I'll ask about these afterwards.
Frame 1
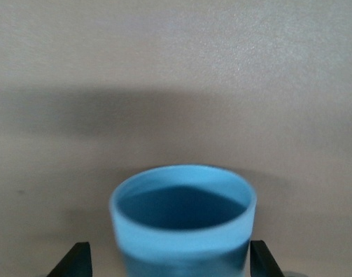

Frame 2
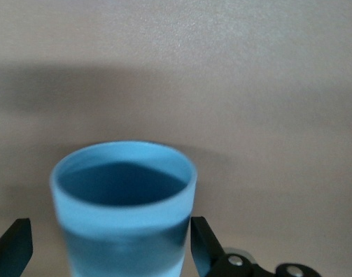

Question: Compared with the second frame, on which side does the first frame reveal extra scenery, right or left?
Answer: left

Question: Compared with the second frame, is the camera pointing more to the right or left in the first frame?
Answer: left

